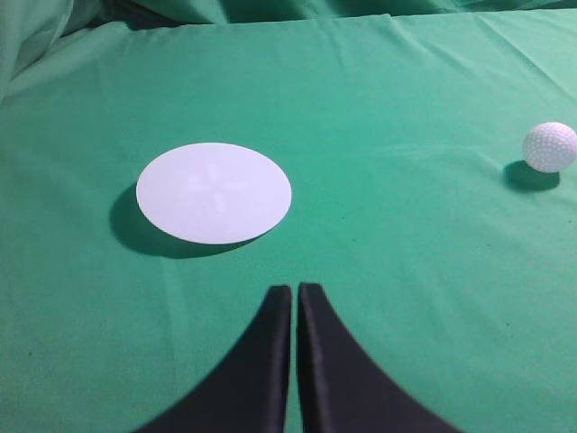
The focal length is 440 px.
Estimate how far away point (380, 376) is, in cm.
7.6
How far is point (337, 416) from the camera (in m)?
0.064
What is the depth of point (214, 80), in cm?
51.5
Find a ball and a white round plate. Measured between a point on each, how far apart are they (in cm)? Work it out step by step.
Ball: pixel (550, 147), depth ≈ 34.6 cm
White round plate: pixel (214, 192), depth ≈ 34.6 cm
Gap across the image ≈ 26.3 cm
Depth gap = 34.6 − 34.6 = 0.0 cm
Total distance = √(gap across the image² + depth gap²) = √(26.3² + 0.0²) = 26.3 cm
